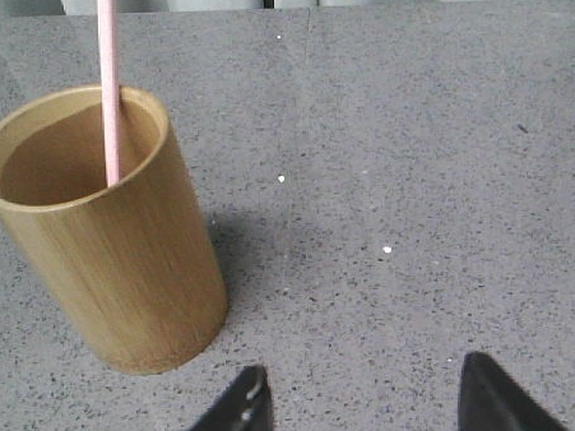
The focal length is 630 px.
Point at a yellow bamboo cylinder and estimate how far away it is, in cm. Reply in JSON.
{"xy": [123, 253], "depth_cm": 26.2}
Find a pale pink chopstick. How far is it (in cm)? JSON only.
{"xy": [107, 8], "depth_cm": 27.5}
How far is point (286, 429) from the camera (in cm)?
31.1
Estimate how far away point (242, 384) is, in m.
0.102
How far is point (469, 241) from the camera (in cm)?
38.9
